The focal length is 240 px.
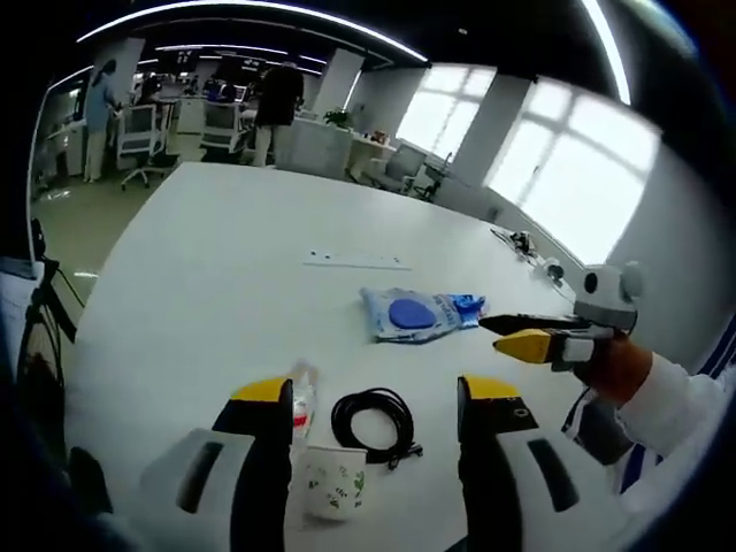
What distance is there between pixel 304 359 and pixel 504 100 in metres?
3.473

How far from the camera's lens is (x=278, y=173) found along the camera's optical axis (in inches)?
33.74

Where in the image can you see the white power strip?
[357, 261]

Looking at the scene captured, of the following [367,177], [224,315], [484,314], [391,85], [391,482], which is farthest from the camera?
[391,85]

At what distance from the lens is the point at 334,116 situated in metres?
3.005

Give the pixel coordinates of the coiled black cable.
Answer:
(372, 422)

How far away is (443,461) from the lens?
0.855ft

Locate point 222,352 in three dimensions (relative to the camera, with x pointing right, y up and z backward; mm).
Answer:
(-212, -109, -276)

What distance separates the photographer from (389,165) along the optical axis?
303.0 centimetres

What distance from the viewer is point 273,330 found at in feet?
1.123

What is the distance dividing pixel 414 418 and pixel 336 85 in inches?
239.35

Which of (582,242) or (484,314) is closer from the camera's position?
(484,314)

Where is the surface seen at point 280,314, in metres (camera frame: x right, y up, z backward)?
(-0.155, -0.066, -0.371)

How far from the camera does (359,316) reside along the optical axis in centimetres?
43.9

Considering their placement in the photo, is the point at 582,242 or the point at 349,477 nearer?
the point at 349,477

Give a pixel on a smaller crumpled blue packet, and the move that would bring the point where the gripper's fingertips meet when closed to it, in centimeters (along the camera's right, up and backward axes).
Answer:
[465, 305], offset (22.1, -2.5, -43.3)

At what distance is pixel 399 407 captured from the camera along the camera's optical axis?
306mm

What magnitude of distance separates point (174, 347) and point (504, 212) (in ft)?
9.515

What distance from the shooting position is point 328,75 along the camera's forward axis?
13.117 feet

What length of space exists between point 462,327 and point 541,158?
259.8 centimetres

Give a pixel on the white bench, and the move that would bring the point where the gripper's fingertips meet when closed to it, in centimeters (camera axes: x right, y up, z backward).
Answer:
(207,276), offset (-29.7, 4.6, -23.6)
